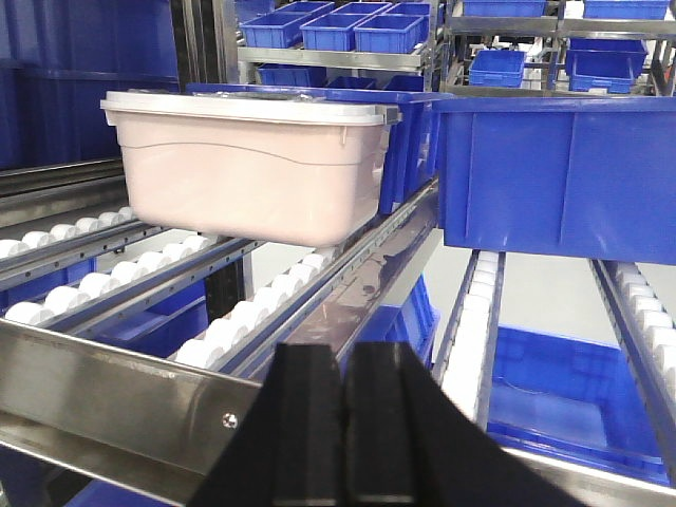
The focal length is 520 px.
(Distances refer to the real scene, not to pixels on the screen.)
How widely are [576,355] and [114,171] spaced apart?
3.465 ft

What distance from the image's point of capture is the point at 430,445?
0.078m

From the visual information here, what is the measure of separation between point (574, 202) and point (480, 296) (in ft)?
0.562

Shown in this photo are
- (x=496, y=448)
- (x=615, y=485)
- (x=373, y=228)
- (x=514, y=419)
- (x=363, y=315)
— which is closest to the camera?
(x=496, y=448)

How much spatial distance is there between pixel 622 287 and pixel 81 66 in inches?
31.42

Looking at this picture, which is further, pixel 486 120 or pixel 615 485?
pixel 486 120

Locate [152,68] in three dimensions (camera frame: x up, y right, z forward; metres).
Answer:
(0.296, -0.324, 0.926)

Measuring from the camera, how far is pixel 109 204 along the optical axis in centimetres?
80.0

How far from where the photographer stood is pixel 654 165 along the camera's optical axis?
1.733 feet

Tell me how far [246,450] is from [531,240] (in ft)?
1.838

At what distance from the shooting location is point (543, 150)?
1.817 ft

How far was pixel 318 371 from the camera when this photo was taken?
100 millimetres

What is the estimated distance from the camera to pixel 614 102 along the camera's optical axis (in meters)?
0.516

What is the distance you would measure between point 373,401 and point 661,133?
1.769ft

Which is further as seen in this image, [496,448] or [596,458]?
[596,458]

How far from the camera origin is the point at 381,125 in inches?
22.87

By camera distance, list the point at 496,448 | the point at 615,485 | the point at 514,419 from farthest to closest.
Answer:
1. the point at 514,419
2. the point at 615,485
3. the point at 496,448

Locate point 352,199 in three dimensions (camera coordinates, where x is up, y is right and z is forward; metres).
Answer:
(0.040, 0.015, 0.552)

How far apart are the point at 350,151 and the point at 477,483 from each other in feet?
1.535

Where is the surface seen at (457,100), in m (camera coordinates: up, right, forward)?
(0.144, 0.127, 0.559)

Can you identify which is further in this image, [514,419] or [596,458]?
[514,419]

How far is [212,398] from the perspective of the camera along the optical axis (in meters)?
0.282

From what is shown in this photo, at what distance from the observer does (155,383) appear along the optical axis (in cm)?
29.4
